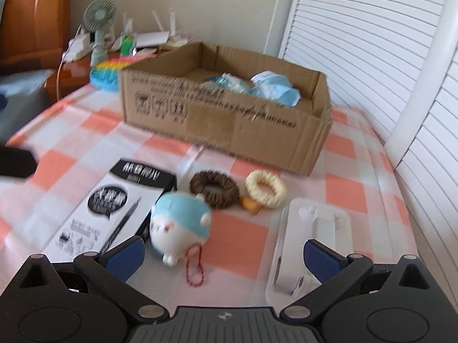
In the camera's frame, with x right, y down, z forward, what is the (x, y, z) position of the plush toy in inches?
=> (-1.2, 1.1, 6.5)
